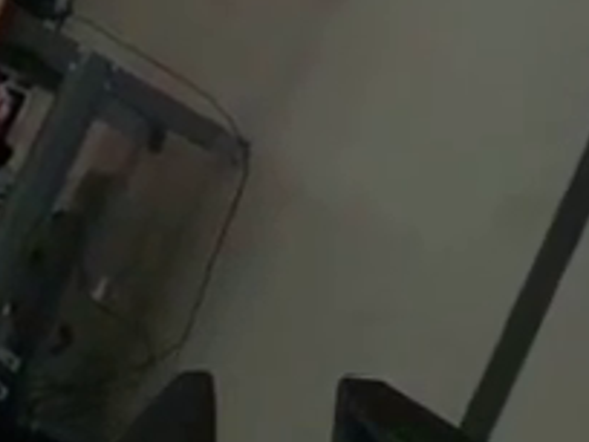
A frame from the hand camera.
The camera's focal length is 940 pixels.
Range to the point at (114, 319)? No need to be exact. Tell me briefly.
It's roughly 297 cm from the lens.

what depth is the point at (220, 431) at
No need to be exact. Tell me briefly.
228 cm from the camera.

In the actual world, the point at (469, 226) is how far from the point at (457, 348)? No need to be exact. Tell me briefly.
27 cm or so.

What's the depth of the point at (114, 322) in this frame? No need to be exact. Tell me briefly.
Around 296 cm.

